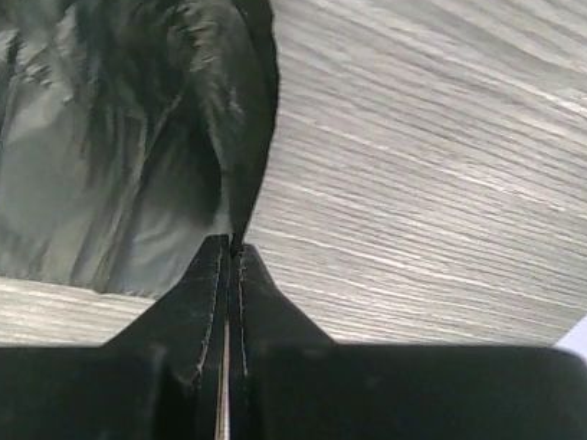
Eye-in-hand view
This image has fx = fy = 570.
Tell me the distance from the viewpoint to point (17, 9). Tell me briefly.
The range from the camera to point (17, 9) is 10.9cm.
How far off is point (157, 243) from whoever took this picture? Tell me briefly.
The z-distance from the camera to point (157, 243) is 15.6cm.
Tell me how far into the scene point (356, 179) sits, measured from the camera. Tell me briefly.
Point (356, 179) appears at a camera distance of 16.3cm.
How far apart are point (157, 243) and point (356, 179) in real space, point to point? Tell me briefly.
As the crow flies, point (157, 243) to point (356, 179) is 5.9cm.
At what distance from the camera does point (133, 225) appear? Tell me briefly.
The distance from the camera to point (133, 225) is 15.0cm.
